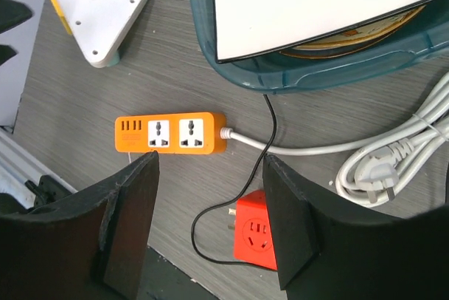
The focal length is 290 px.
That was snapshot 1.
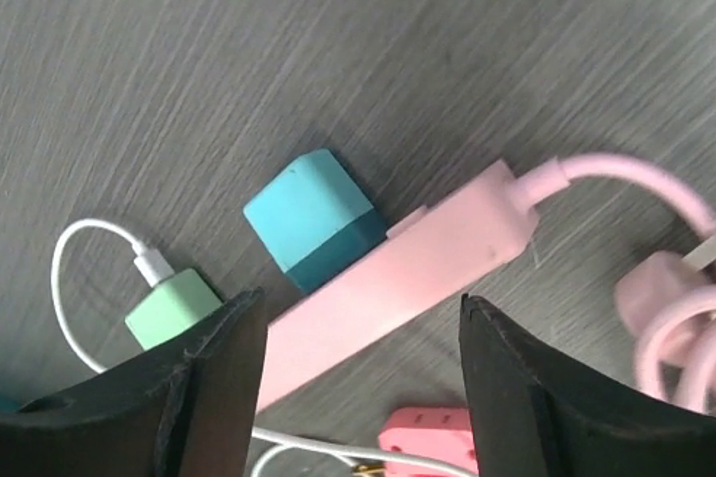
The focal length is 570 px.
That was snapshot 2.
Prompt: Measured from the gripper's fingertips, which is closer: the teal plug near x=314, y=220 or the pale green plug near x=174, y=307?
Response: The teal plug

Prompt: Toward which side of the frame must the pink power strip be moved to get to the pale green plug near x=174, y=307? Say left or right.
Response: Left

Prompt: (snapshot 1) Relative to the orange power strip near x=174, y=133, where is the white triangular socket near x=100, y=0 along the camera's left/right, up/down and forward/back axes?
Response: 10 cm to the left, 17 cm up, 2 cm forward

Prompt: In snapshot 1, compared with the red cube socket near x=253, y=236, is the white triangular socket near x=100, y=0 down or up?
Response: Up

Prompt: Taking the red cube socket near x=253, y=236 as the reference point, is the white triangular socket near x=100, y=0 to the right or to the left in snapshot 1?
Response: Left

